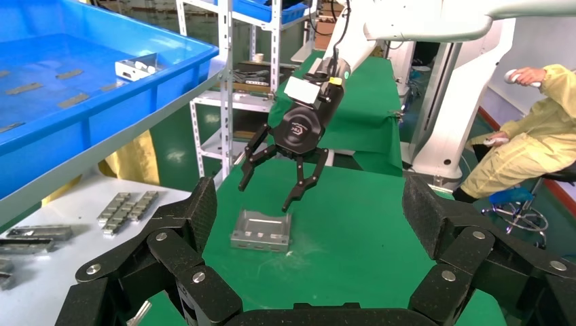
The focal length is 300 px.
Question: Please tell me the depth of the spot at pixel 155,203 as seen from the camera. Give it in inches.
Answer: 27.5 inches

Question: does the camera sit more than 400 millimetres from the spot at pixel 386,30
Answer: yes

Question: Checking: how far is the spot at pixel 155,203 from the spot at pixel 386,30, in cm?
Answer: 61.0 centimetres

